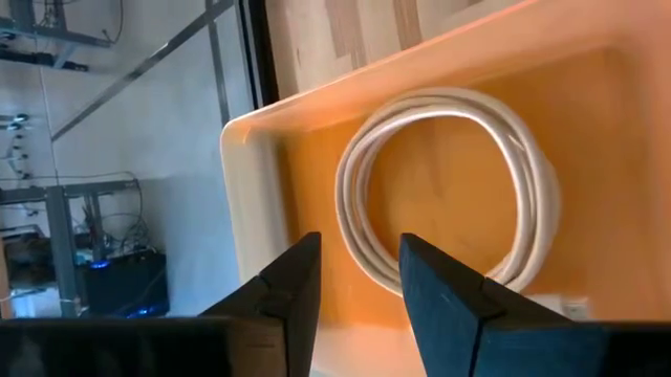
the orange bin at pixel (x=262, y=199) z-depth - 28 centimeters.
deeper of the spot at (x=343, y=264) and the spot at (x=72, y=26) - The spot at (x=72, y=26).
distance the spot at (x=72, y=26) to the spot at (x=613, y=61) - 360 centimeters.
sensor-to-spot at (x=613, y=61) distance - 15 centimeters.
line length the orange bin at pixel (x=262, y=199) to the spot at (x=214, y=272) - 204 centimeters.
the spot at (x=586, y=218) depth estimate - 16 centimeters.
